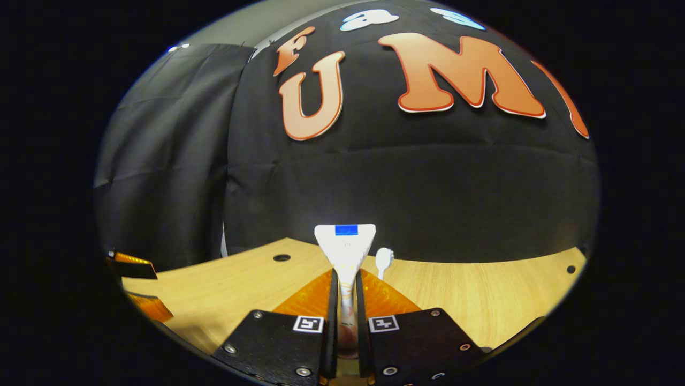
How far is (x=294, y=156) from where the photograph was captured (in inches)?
20.42

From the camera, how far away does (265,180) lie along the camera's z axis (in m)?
0.601

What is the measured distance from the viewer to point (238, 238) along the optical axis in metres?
0.625

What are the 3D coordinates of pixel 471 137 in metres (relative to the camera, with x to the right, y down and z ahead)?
(0.242, -0.131, 0.240)

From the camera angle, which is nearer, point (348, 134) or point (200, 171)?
point (348, 134)

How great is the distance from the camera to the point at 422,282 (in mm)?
295

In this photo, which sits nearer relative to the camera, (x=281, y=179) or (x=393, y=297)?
(x=393, y=297)

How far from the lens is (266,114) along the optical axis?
1.800ft

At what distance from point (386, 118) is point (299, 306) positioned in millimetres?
386

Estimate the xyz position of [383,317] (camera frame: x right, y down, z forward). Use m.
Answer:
(0.021, 0.074, 0.069)

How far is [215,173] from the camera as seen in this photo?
561mm

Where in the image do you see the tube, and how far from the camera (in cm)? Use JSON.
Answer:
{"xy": [345, 252], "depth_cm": 14.7}

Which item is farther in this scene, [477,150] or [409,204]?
[409,204]

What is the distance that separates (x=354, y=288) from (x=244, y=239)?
26.97 inches

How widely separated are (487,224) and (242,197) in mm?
812

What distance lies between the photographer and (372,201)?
40.6cm

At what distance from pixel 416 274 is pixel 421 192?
0.697 feet

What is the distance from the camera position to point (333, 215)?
1.579 ft
